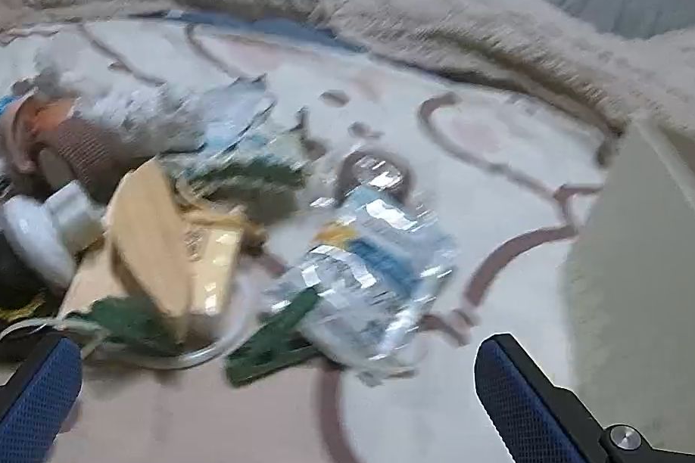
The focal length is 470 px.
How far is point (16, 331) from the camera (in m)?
0.173
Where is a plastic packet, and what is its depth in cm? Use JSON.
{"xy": [379, 265], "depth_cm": 22.4}
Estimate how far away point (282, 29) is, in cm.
50.9
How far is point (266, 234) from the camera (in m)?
0.259
